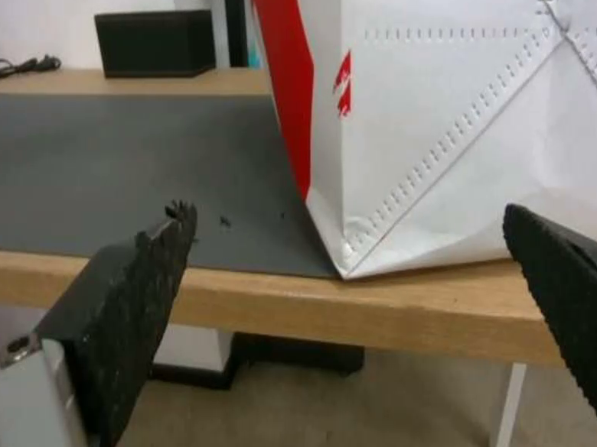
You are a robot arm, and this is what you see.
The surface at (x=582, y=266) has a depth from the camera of 86 millimetres.
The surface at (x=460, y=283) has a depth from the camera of 191 millimetres.
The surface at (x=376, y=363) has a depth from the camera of 1237 millimetres.
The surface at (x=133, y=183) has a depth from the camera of 342 millimetres.
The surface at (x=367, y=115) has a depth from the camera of 183 millimetres.
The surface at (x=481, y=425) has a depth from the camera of 1062 millimetres.
